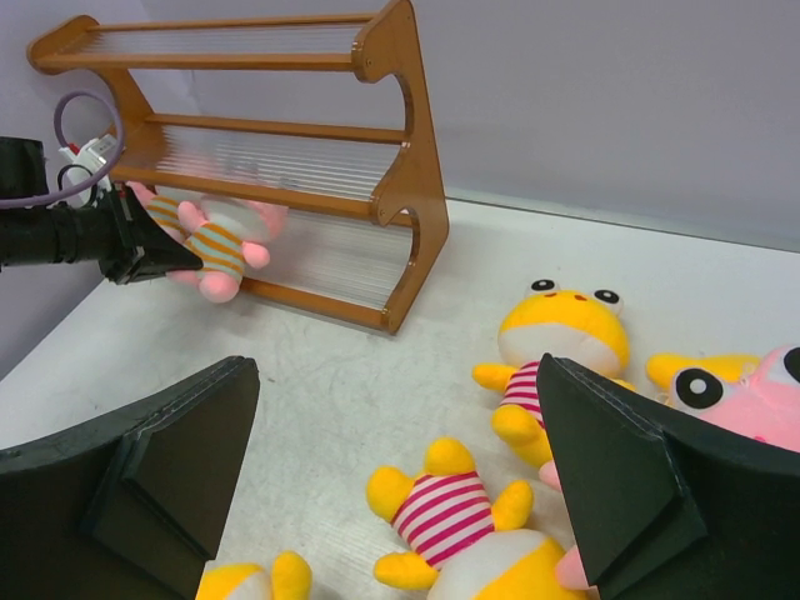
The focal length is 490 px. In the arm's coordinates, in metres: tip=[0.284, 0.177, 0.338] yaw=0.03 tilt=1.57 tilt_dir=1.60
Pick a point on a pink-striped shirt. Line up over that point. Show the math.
Pink-striped shirt: at (445, 515)
Spot straight below the gripper: (477, 561)
Error right in the image ≈ -0.022 m
Error up in the image ≈ 0.036 m
Image right, in the arm's axes = (cos(yaw), sin(yaw)) = (cos(0.03), sin(0.03)) = (1.000, 0.030)
Image up, in the arm's axes = (-sin(yaw), cos(yaw)) = (-0.030, 1.000)
Move = error right × image right + error up × image up = -0.022 × (1.000, 0.030) + 0.036 × (-0.030, 1.000) = (-0.023, 0.035) m
New position = tip + move = (0.284, 0.177) + (-0.023, 0.035) = (0.261, 0.212) m
Distance to move = √((-0.023)² + 0.035²) = 0.042 m
Lined up before moving (within 0.02 m)? 0.042 ≥ 0.02, so no
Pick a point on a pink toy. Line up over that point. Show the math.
Pink toy: at (756, 406)
Spot straight below the gripper: (477, 561)
Error right in the image ≈ 0.189 m
Error up in the image ≈ 0.063 m
Image right, in the arm's axes = (cos(yaw), sin(yaw)) = (cos(0.03), sin(0.03)) = (1.000, 0.030)
Image up, in the arm's axes = (-sin(yaw), cos(yaw)) = (-0.030, 1.000)
Move = error right × image right + error up × image up = 0.189 × (1.000, 0.030) + 0.063 × (-0.030, 1.000) = (0.187, 0.069) m
New position = tip + move = (0.284, 0.177) + (0.187, 0.069) = (0.471, 0.246) m
Distance to move = √(0.187² + 0.069²) = 0.199 m
Lined up before moving (within 0.02 m)? 0.199 ≥ 0.02, so no
